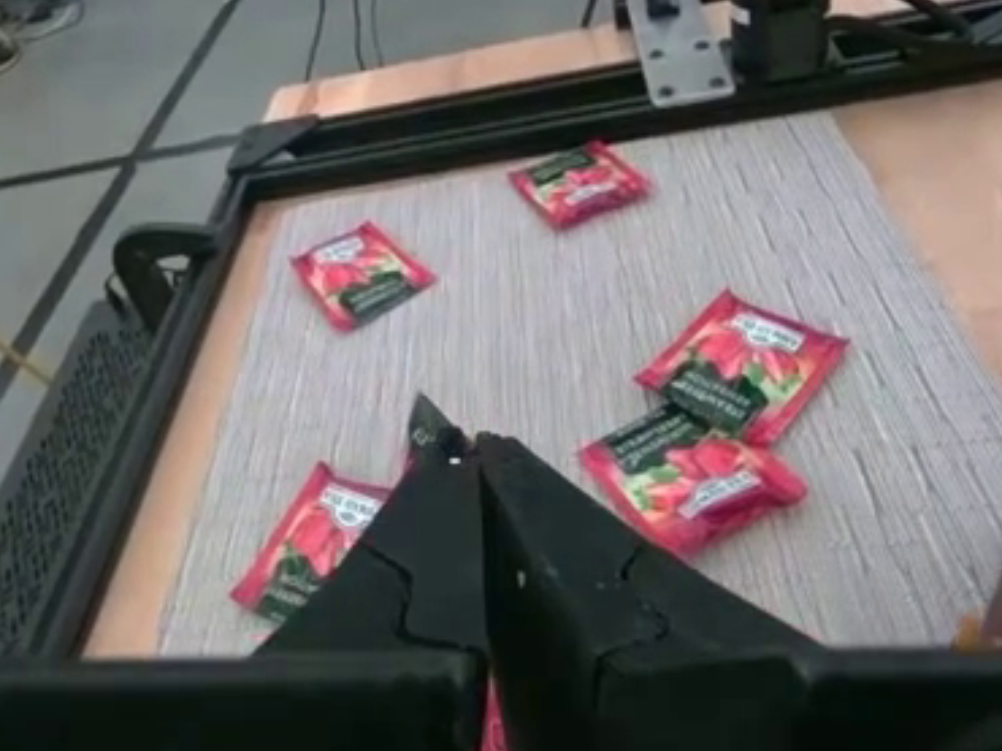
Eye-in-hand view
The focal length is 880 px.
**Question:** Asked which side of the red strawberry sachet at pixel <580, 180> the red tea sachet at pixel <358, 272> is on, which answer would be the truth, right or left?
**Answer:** Left

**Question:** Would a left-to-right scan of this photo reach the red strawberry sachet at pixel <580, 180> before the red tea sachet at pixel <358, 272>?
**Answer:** No

